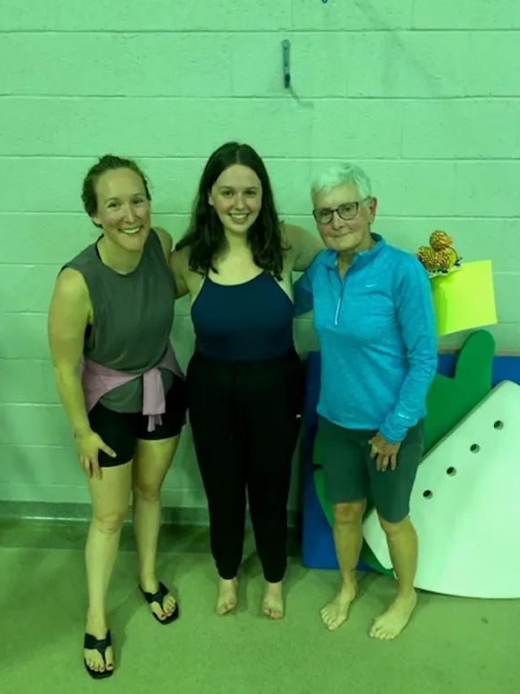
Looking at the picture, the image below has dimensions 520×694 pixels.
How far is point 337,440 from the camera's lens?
76.1 inches

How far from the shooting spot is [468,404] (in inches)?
86.6

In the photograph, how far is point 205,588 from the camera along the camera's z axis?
2.30m

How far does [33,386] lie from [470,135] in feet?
5.53

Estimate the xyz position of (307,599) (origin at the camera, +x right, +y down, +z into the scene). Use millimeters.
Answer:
(156, 836, 2247)

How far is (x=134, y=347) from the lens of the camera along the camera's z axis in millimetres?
1797

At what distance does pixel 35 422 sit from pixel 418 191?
1.57m

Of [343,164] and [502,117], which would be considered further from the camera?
[502,117]

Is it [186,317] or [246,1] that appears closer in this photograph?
[246,1]

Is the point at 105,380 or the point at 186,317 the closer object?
the point at 105,380

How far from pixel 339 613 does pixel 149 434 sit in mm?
844

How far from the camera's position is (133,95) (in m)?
2.04

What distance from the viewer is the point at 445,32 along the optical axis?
6.34 ft

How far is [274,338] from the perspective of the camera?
6.04 ft

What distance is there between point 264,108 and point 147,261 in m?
0.62

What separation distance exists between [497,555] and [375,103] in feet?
4.83

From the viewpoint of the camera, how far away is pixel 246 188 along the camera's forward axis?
1720 mm

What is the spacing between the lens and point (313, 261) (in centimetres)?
191

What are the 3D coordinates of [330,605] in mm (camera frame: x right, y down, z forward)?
(227, 830, 2186)

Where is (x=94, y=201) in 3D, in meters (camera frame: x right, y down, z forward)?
(-0.41, -0.37, 1.71)

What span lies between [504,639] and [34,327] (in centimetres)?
182
